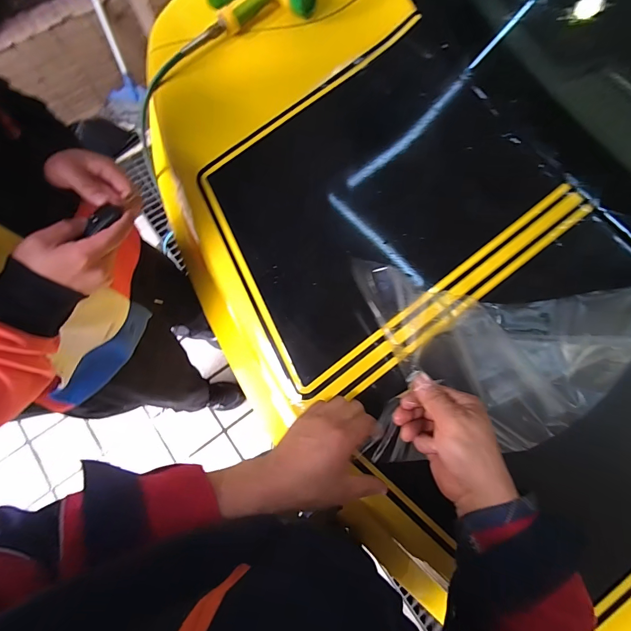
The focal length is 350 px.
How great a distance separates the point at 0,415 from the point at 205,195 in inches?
15.51

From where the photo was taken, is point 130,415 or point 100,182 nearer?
point 100,182

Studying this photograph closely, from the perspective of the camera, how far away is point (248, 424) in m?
1.519

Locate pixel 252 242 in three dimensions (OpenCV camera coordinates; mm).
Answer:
(-96, -114, 553)

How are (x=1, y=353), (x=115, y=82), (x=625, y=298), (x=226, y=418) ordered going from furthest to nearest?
(x=115, y=82) > (x=226, y=418) > (x=625, y=298) > (x=1, y=353)

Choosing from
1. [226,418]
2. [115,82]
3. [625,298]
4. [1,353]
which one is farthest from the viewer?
[115,82]

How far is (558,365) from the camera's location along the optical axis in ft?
1.491

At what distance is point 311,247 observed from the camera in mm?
537

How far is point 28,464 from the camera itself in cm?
167.0

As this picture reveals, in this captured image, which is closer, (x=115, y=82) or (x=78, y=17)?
(x=78, y=17)

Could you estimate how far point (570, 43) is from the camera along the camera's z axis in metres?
0.529

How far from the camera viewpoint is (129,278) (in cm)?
60.5

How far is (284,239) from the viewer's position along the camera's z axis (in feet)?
1.788

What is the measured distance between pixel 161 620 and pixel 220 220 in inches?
18.85

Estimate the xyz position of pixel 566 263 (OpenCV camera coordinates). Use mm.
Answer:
(353, -73, 476)

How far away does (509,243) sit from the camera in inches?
19.49

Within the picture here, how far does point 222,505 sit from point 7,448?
1781mm

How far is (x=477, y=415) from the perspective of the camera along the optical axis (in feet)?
1.175

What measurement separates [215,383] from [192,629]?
1313mm

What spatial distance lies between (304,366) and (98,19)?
196.1 cm

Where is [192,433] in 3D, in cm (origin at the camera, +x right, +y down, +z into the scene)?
(-50.3, 48.9, 149.9)

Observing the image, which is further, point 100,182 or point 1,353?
point 100,182

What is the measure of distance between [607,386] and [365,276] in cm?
34.7
